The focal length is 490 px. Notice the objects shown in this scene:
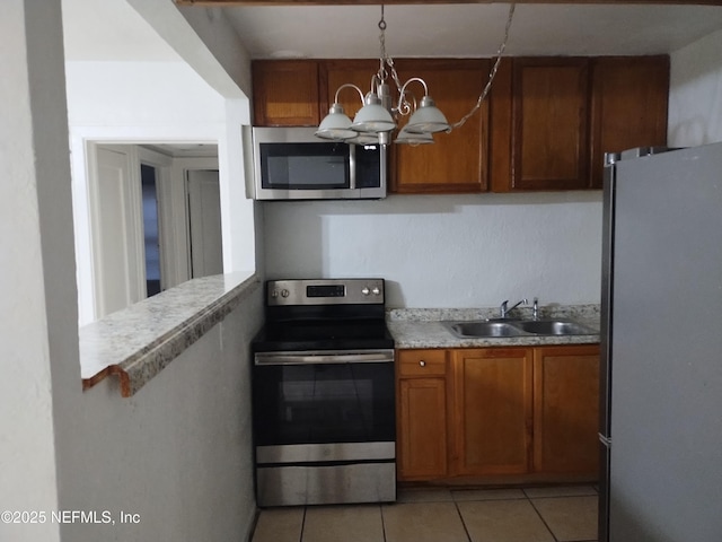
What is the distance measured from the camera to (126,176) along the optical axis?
3.15m

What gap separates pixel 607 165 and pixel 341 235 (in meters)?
1.57

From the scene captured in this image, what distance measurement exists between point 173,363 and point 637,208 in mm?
1351

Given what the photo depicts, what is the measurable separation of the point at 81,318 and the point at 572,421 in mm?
2688

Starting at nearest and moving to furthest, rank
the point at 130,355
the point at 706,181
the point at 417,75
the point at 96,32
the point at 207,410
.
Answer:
the point at 130,355 < the point at 706,181 < the point at 207,410 < the point at 96,32 < the point at 417,75

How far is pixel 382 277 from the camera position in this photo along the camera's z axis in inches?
114

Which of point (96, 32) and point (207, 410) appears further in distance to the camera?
point (96, 32)

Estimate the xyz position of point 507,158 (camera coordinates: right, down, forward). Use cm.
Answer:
(77, -59, 257)

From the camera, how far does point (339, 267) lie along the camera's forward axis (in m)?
2.87

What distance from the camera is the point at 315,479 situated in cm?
235

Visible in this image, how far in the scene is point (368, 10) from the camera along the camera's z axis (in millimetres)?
1950

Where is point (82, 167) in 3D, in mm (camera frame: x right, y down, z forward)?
(-1509, -560, 2643)

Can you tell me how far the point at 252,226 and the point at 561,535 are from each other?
2.04m

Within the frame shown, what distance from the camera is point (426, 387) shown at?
2408mm

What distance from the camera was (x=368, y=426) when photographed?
7.70 feet

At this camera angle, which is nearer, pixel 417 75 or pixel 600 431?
pixel 600 431

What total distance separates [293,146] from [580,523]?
2.25m

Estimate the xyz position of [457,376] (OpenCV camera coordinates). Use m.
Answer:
(0.48, 0.52, 2.40)

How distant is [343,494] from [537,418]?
40.5 inches

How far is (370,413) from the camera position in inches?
92.2

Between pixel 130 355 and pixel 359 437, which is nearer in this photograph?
pixel 130 355

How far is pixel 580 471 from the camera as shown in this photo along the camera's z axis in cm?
247

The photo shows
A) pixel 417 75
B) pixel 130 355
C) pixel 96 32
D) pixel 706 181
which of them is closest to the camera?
pixel 130 355
